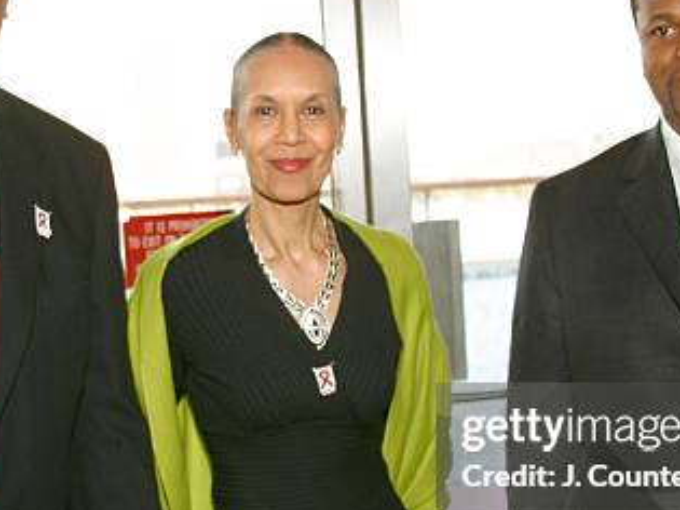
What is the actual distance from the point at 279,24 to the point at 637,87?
3.95ft

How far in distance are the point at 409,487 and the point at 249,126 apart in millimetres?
745

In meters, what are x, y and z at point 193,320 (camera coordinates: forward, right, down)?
(2.50, -0.26, 0.12)

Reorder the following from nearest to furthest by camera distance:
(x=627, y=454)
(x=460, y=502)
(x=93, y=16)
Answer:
(x=627, y=454) < (x=93, y=16) < (x=460, y=502)

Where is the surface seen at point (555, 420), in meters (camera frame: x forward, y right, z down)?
(2.26, 0.35, 0.27)

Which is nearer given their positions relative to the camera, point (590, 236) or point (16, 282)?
point (16, 282)

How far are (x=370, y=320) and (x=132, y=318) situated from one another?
0.43m

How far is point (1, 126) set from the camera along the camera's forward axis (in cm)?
202

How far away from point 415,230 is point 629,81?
0.88 metres

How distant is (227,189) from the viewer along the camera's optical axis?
13.8 ft

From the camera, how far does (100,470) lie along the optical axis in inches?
80.8

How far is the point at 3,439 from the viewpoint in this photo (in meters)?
1.86

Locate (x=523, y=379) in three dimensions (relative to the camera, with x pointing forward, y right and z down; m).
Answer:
(2.30, 0.30, 0.20)

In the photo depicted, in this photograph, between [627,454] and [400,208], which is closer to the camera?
[627,454]

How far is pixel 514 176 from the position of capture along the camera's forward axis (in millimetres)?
4502

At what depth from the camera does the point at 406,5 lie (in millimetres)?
4323

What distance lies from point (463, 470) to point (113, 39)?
1.99 m

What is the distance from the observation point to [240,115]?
2.57 m

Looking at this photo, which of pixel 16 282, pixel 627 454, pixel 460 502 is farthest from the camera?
pixel 460 502

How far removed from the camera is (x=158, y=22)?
417 centimetres

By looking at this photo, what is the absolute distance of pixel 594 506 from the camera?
2.26 m

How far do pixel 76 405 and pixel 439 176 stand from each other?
2.53 metres

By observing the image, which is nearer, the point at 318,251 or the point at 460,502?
the point at 318,251
